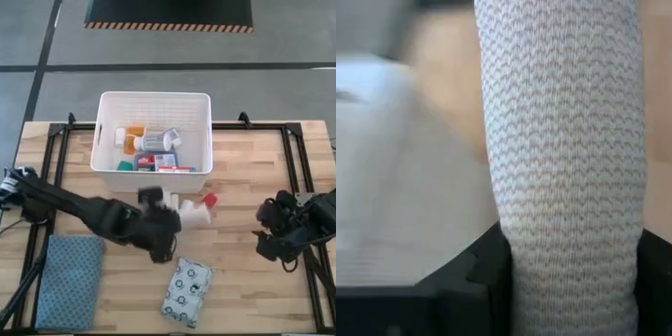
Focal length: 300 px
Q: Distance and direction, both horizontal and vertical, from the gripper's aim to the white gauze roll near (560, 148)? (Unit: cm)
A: left 0 centimeters, up 4 centimeters
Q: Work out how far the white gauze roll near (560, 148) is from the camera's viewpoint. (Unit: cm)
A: around 7 centimeters
